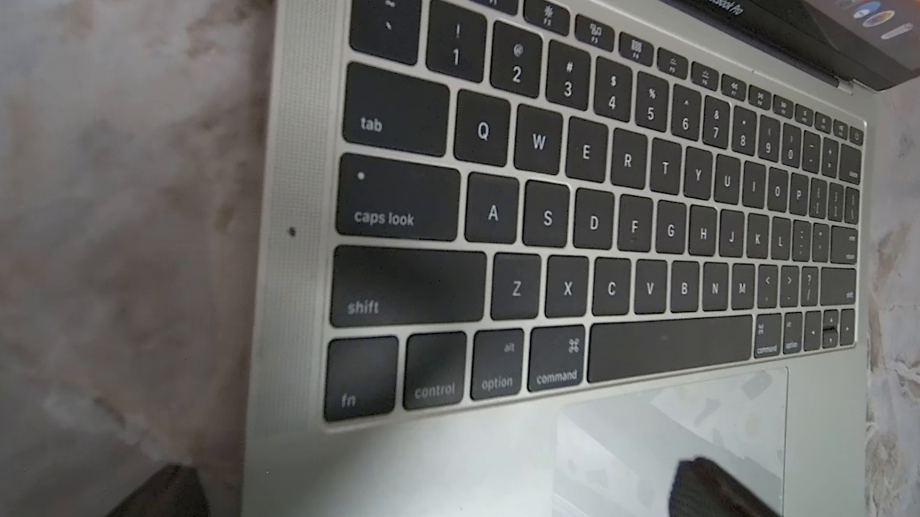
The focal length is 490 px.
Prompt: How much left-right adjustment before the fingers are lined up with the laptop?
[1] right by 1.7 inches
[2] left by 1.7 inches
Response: 1

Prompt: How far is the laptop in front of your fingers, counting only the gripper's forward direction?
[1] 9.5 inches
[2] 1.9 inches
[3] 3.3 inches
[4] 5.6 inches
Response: 3

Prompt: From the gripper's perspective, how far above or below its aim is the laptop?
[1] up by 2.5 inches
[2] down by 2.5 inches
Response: 1

